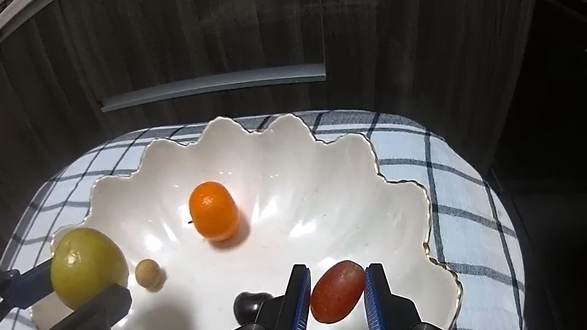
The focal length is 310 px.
### If this photo were turned upside down, would the red oval fruit located at [339, 288] show up to the left or right of the dark cherry located at [247, 304]?
A: right
B: left
B

### Which would a tape measure from the camera show a bigger reading for, the red oval fruit located at [339, 288] or the dark cherry located at [247, 304]?
A: the red oval fruit
B: the dark cherry
B

### Tap the red oval fruit located at [339, 288] on its right side, camera view. Does the red oval fruit located at [339, 288] end up farther or closer, relative to the green fruit located at [87, 262]?
A: farther
B: closer
B

### With focus locked on the dark cherry located at [247, 304], does the green fruit located at [87, 262] sit behind the focus or in front of the focus?
A: in front of the focus
B: behind the focus
A

### Because of the green fruit located at [87, 262], which side of the frame is the risky lane, right or left?
A: left
B: right
A

